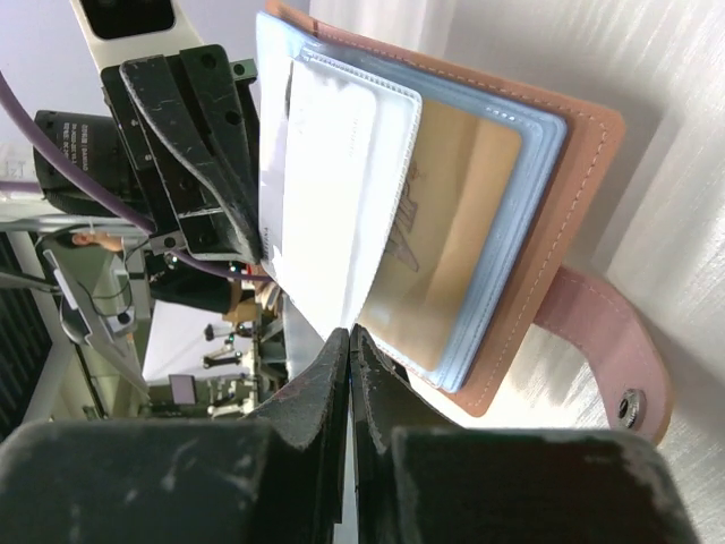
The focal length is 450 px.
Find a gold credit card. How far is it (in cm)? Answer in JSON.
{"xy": [465, 153], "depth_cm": 11.9}
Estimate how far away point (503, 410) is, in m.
0.167
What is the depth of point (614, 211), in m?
0.114
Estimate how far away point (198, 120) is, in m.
0.218
